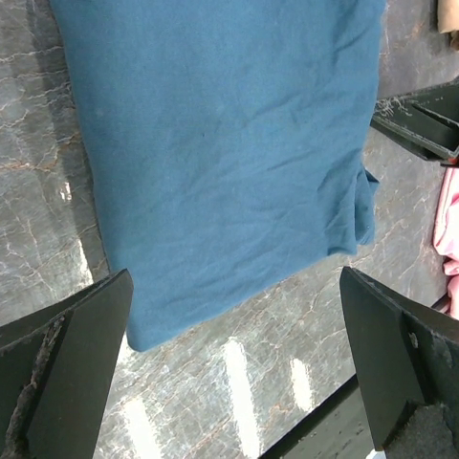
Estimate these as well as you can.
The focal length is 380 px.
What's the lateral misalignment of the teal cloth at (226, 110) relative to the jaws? 5 mm left
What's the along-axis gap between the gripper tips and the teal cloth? ~113 mm
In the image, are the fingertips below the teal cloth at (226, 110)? yes
